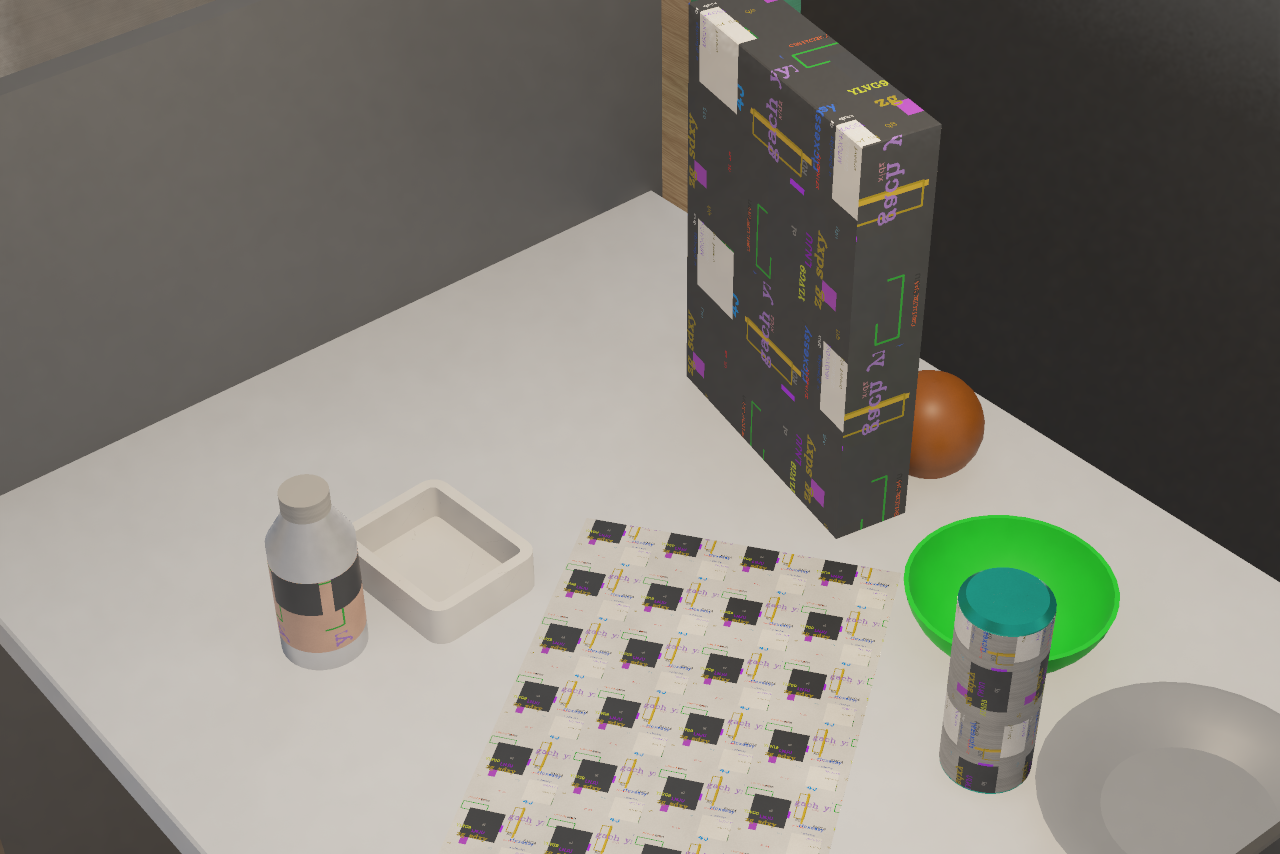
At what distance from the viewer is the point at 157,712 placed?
124.2 centimetres

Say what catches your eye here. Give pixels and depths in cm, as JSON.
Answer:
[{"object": "box", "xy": [807, 254], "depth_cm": 126.8}, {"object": "tray", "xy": [441, 561], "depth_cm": 133.9}]

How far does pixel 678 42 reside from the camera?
10.233 feet

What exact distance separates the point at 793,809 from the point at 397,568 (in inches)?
12.39

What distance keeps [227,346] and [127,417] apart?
86 mm

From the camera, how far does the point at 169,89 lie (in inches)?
52.36

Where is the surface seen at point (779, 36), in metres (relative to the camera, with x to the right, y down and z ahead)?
(0.085, -0.239, 1.270)

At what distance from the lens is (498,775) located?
47.26 inches

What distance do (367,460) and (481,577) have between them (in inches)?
6.89

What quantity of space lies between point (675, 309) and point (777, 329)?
9.08 inches

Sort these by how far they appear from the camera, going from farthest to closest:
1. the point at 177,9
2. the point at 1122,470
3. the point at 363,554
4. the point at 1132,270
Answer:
the point at 177,9
the point at 1122,470
the point at 1132,270
the point at 363,554

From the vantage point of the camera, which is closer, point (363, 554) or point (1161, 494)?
point (363, 554)

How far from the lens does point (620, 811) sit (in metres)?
1.179

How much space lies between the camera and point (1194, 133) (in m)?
1.459

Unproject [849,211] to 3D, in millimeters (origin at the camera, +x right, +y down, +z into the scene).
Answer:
(121, -125, 1204)

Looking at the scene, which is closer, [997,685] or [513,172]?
[997,685]

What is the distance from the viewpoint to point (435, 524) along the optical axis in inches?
53.80

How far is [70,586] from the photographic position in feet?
4.357
